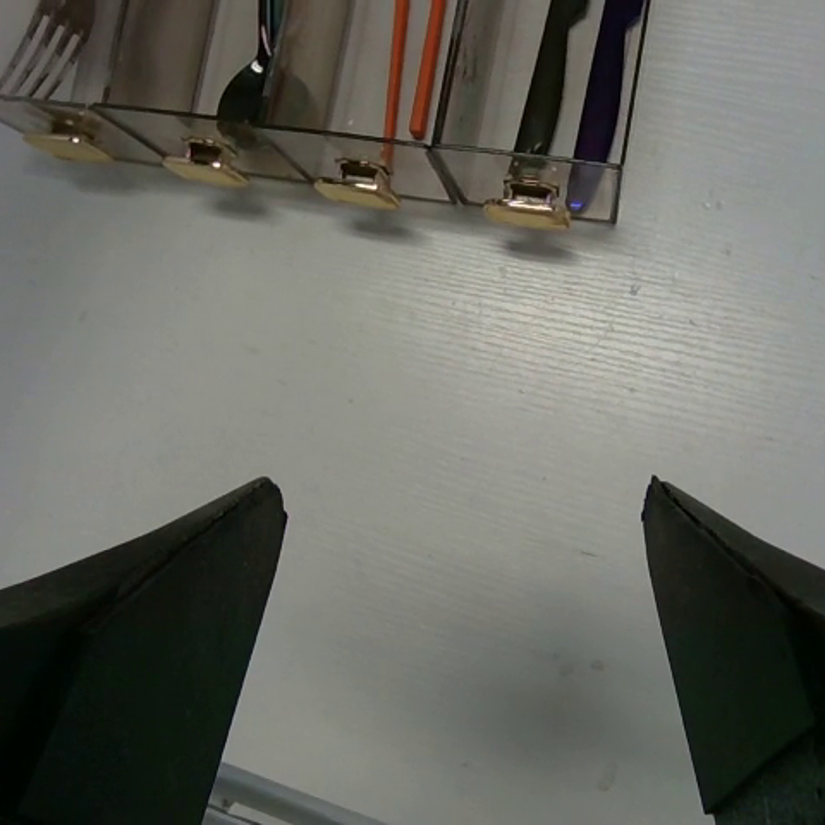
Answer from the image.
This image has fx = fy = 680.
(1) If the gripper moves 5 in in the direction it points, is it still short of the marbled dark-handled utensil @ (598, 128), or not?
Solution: yep
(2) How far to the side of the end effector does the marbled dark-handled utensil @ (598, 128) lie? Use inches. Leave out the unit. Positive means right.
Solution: 2.3
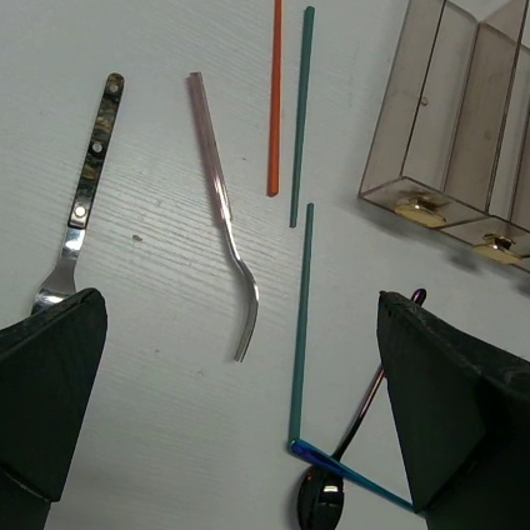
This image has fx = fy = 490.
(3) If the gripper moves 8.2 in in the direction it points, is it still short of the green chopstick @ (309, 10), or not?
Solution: yep
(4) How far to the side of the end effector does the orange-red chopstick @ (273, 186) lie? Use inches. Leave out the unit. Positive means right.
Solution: 0.6
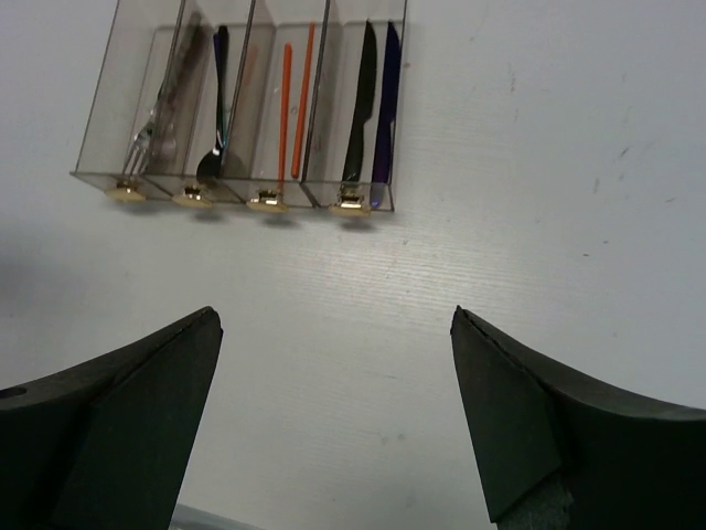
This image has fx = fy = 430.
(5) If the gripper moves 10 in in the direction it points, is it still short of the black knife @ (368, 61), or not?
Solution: yep
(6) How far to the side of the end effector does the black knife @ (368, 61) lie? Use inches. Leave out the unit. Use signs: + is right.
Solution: 0.8
